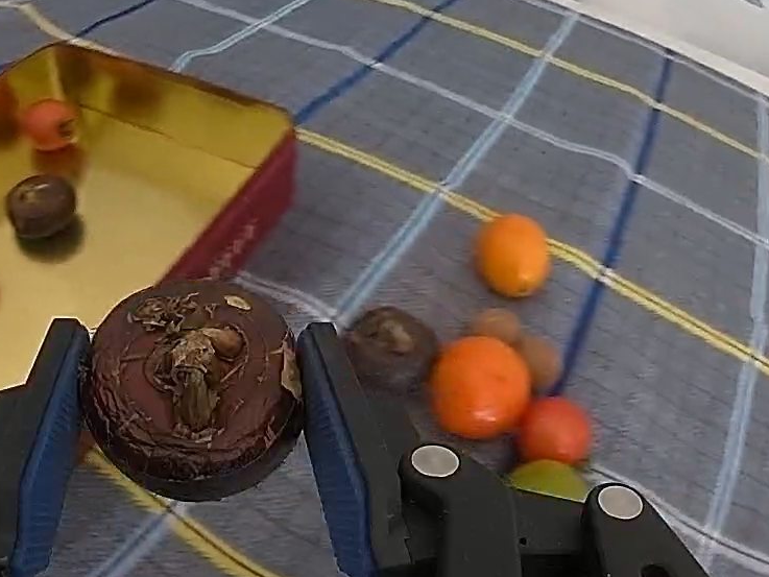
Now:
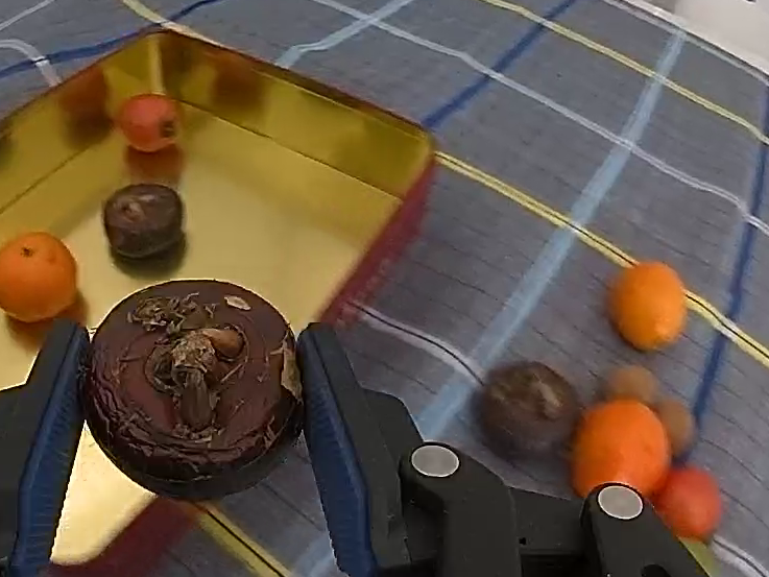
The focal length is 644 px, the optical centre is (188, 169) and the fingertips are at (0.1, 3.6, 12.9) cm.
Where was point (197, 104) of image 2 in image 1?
[98, 109]
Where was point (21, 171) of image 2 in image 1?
out of view
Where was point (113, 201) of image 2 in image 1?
[13, 192]
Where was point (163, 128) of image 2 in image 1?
[60, 128]
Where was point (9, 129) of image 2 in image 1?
out of view
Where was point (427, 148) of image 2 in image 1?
[286, 127]
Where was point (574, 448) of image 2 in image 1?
[432, 382]
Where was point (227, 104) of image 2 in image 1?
[127, 108]
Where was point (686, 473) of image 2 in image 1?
[550, 404]
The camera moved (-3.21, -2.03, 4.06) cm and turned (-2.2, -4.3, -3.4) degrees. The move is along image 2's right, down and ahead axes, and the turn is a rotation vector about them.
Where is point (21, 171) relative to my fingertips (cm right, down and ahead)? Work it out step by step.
Same point in image 1: out of view, so can't triangulate
Depth by eye ≈ 32.1 cm
Right of the camera ≈ -8.5 cm
Down from the camera ≈ 0.1 cm
Offset = (right, down, depth) - fingertips = (-8.5, 0.1, 32.1) - (0.1, 3.6, 12.9) = (-8.6, -3.5, 19.2) cm
Would the fingertips close on that exact spot? no
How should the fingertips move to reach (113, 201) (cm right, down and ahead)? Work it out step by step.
Same point in image 1: (13, 192)
Lens distortion: too large to triangulate
Depth by eye ≈ 29.7 cm
Right of the camera = (x - centre x) * depth / focal length = (113 - 188) * 29.7 / 644 = -3.5 cm
Down from the camera = (y - centre y) * depth / focal length = (201 - 169) * 29.7 / 644 = 1.5 cm
Offset = (right, down, depth) - fingertips = (-3.5, 1.5, 29.7) - (0.1, 3.6, 12.9) = (-3.6, -2.1, 16.8) cm
Would the fingertips close on that exact spot? no
